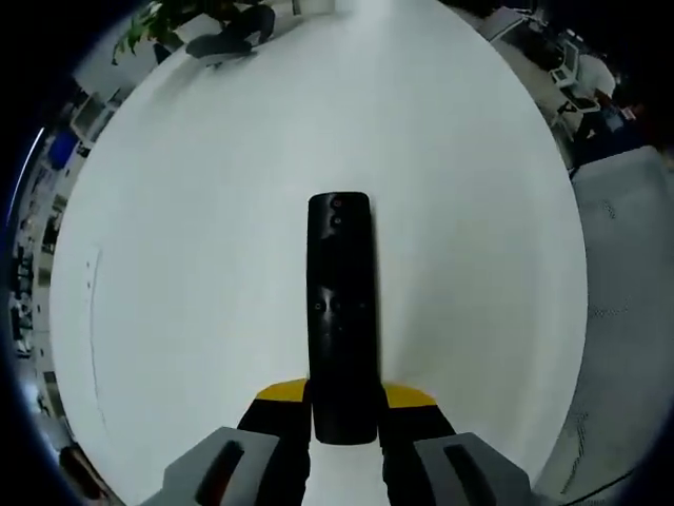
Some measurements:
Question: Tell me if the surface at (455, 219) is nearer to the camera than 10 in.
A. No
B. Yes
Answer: B.

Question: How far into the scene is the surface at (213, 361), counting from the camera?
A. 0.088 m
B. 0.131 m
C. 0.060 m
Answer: B.

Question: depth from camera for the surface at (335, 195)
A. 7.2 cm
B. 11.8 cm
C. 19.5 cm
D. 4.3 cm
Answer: B.

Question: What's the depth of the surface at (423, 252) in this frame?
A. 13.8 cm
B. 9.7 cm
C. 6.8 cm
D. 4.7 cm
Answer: A.

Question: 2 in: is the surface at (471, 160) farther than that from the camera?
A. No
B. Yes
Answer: B.

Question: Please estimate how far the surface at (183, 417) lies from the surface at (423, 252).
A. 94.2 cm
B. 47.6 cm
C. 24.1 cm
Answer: C.

